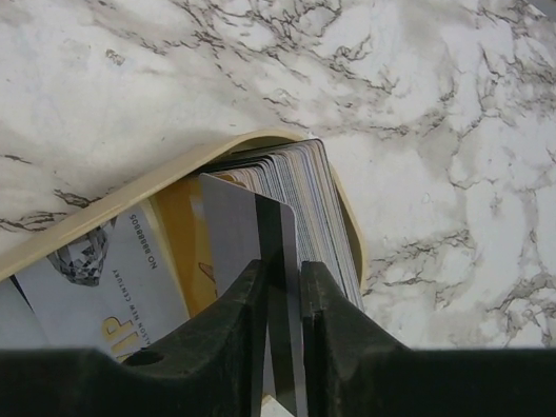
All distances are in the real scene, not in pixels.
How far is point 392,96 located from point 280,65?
7.8 centimetres

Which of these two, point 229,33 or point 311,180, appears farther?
point 229,33

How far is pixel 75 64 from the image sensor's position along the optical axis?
0.183m

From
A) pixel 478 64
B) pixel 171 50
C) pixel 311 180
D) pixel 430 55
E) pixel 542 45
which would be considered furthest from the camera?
pixel 542 45

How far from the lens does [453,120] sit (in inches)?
11.81

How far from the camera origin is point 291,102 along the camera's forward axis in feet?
0.768

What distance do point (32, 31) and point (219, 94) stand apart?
0.076m

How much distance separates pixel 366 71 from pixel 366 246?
10.2 cm

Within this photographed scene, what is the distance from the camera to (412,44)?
0.276 metres

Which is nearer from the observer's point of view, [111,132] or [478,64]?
[111,132]

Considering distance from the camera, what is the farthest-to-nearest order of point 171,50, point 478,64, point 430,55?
1. point 478,64
2. point 430,55
3. point 171,50

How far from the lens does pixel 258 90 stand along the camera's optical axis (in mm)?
224

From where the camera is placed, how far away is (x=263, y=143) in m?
0.191

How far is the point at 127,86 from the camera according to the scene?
193 millimetres

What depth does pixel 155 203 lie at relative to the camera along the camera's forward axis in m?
0.194

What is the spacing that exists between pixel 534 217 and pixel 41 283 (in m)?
0.354

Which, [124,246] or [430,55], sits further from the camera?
[430,55]

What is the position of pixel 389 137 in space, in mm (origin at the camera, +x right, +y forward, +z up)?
(67, 271, 43)

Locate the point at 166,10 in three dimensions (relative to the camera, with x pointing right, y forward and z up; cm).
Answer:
(-4.7, 19.9, 8.5)

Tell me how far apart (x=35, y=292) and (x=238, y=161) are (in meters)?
0.086

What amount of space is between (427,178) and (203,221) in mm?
171

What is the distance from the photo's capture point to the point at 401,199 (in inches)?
11.02

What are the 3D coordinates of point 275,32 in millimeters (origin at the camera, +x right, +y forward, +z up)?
(-1, 226, 87)
